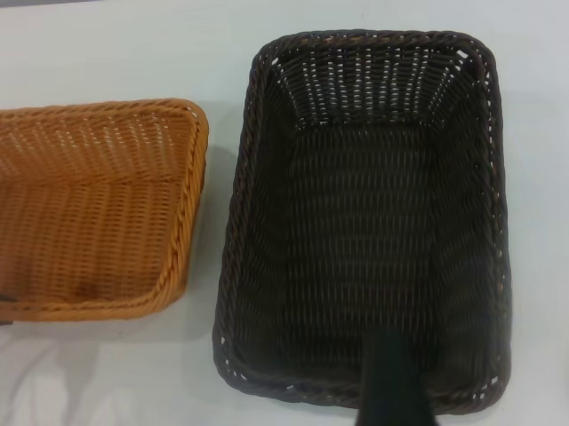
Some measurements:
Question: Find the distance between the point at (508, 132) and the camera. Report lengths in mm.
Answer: approx. 523 millimeters

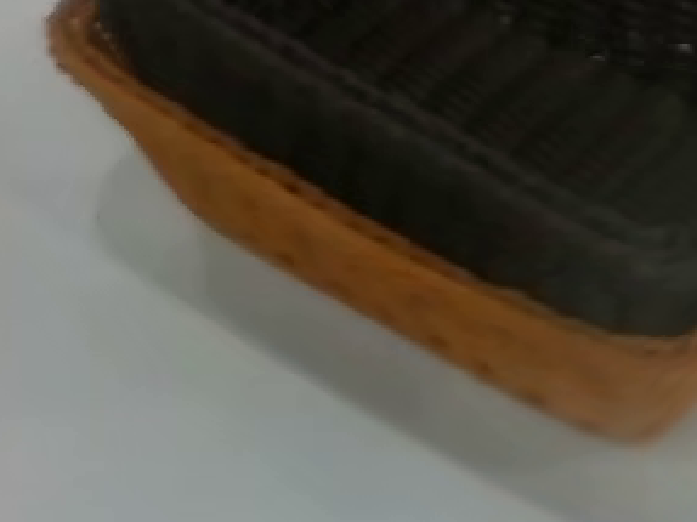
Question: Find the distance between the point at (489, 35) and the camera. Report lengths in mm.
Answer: approx. 638 millimeters

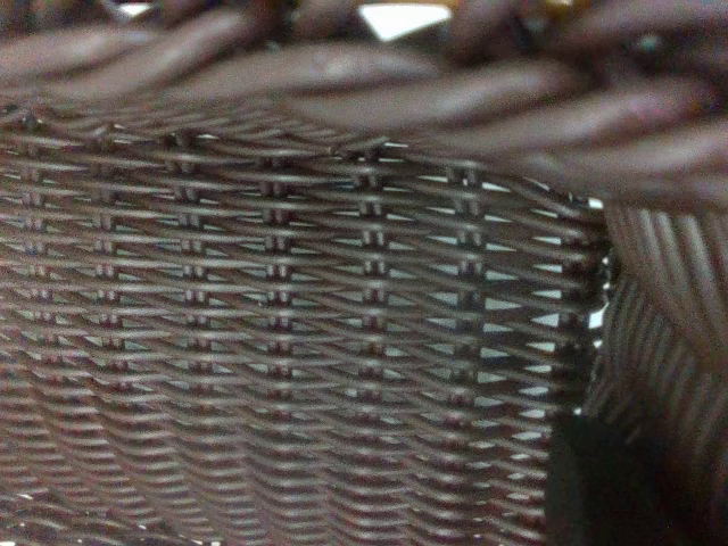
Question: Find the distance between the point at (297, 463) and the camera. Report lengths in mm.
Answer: approx. 197 millimeters

